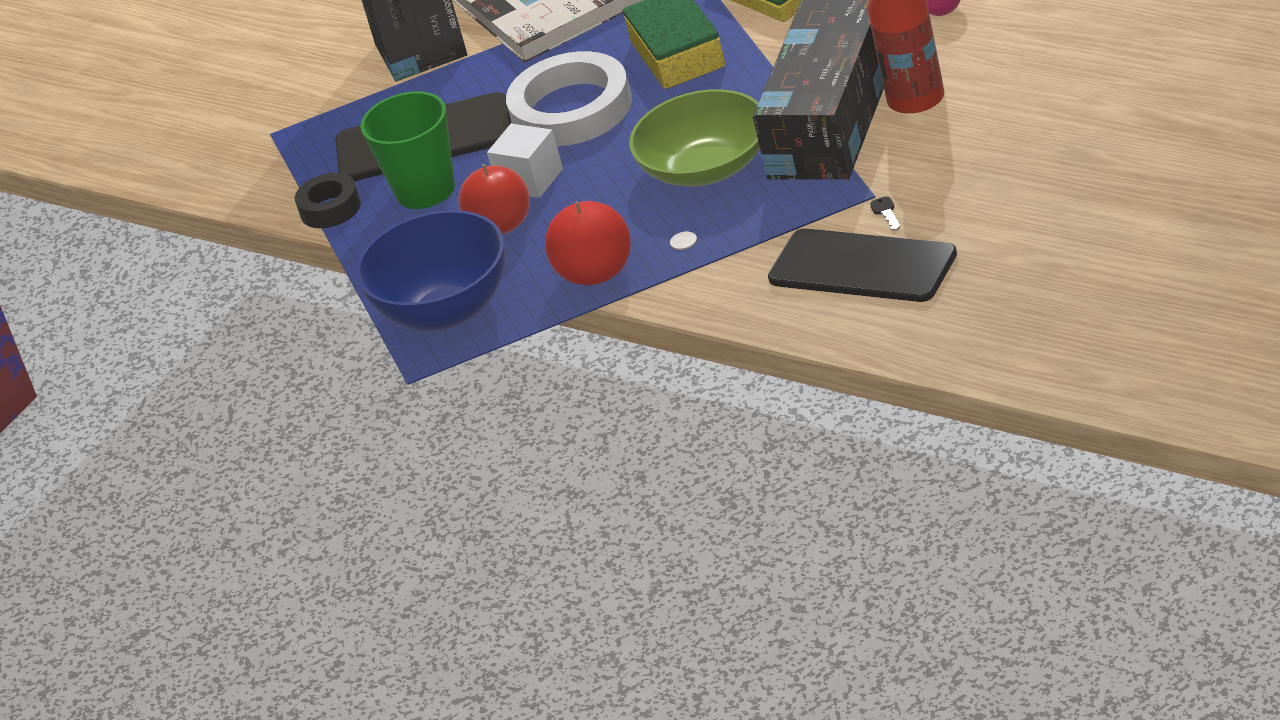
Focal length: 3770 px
**Question:** How far off is the bowl at 433,269 from whoever took this picture (m)? Answer in JSON.
**Answer:** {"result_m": 3.2}

**Question:** Work out how far the phone at 863,265 is from the camera's viewpoint. [m] Answer in JSON.
**Answer:** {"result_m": 3.1}

**Question:** What is the distance between the camera and the key at 885,210 (m)? Answer in JSON.
**Answer:** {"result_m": 3.1}

**Question:** How far from the camera would you say point 38,85 is (m)? Answer in JSON.
**Answer:** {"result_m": 3.6}

**Question:** how far away is point 747,449 from the camera in this shot
[m] Answer in JSON.
**Answer:** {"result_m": 4.2}

**Question:** Which has more distance from the camera: point 711,433 or point 402,135? Answer in JSON.
**Answer:** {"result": "point 711,433"}

